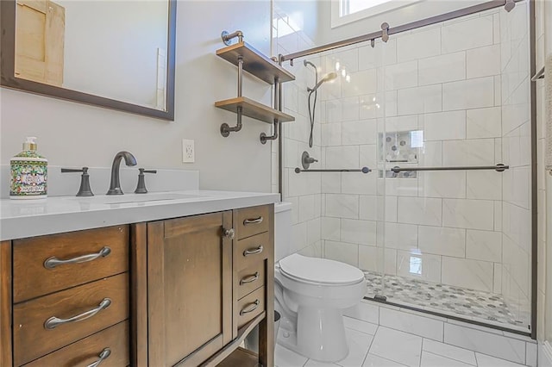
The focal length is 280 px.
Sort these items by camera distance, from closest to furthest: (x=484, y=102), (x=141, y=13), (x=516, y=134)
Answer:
(x=141, y=13) → (x=516, y=134) → (x=484, y=102)

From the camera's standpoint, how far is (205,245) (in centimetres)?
82

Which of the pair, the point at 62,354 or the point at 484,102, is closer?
the point at 62,354

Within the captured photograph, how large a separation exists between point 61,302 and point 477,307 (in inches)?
90.8

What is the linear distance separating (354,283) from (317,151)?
57.8 inches

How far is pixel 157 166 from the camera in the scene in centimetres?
125

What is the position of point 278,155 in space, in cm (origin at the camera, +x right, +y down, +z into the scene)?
(2, -22, 216)

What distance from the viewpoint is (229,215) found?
0.91 metres

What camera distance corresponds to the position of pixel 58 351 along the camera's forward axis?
512 mm

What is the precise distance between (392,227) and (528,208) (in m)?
1.07

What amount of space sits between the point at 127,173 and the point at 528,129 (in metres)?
2.09

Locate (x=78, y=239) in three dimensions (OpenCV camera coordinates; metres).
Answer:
(-0.38, 0.11, 0.54)

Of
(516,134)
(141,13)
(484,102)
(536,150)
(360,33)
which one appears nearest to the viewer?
(141,13)

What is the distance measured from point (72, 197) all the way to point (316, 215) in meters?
2.08

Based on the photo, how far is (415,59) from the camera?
2445mm

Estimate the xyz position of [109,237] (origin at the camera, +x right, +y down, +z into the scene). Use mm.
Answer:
(-349, 113, 590)

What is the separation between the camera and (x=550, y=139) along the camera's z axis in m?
1.11

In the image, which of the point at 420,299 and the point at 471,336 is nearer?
the point at 471,336

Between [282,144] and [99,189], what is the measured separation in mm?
1414

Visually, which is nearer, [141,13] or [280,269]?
[141,13]

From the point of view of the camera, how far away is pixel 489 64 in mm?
2193

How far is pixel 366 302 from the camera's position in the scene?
1938 millimetres

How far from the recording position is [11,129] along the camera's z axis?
2.72ft
